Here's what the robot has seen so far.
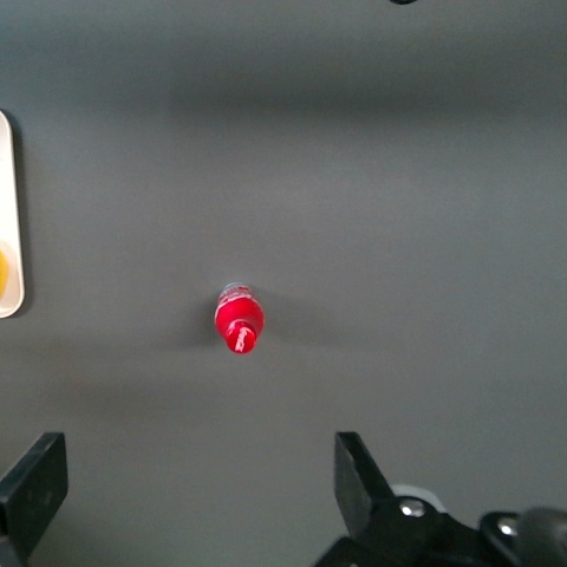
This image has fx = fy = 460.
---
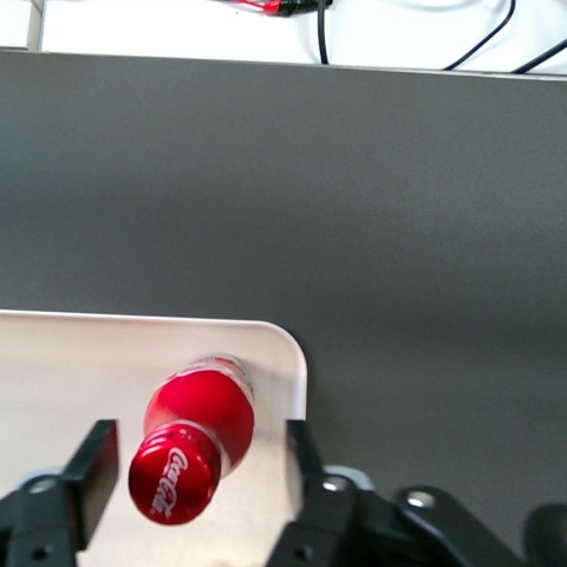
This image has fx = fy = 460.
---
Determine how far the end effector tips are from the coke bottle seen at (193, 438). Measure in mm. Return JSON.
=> {"answer_mm": 16}
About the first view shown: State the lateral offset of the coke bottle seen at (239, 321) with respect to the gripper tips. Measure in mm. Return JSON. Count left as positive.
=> {"left_mm": -22}
